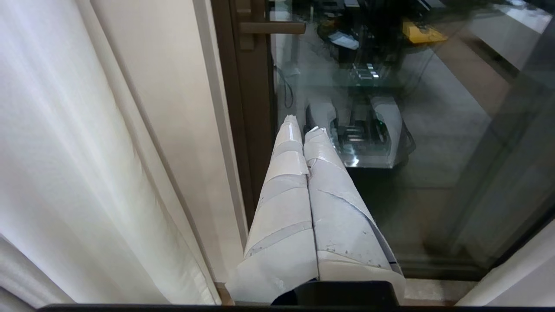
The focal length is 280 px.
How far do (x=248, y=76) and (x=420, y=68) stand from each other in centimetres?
35.7

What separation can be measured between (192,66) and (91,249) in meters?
0.441

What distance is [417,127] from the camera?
676 mm

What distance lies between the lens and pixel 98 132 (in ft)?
1.419

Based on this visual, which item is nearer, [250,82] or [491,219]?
[250,82]

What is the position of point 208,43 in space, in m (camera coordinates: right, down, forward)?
(-0.127, -0.216, 0.497)

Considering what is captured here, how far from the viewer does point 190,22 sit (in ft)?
1.394

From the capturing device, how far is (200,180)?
68.3 cm

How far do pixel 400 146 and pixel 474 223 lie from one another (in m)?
0.489

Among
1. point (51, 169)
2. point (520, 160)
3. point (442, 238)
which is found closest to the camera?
point (51, 169)

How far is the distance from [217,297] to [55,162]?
823mm

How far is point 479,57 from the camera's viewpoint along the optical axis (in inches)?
21.39

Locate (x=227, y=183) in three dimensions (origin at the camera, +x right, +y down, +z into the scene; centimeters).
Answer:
(-12.8, 5.1, 69.5)

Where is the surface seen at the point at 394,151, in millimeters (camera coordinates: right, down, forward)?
(306, -34, 741)

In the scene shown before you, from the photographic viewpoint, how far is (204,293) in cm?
92.1

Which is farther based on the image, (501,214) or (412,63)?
(501,214)

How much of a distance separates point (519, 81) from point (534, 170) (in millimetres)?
316

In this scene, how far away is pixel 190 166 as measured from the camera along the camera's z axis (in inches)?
25.53

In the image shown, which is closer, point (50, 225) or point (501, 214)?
point (50, 225)

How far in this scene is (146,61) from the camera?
1.557 ft

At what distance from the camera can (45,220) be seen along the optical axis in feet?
1.573

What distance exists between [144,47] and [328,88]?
371mm

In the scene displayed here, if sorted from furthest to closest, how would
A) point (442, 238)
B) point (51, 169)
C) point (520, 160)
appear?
point (442, 238) > point (520, 160) > point (51, 169)
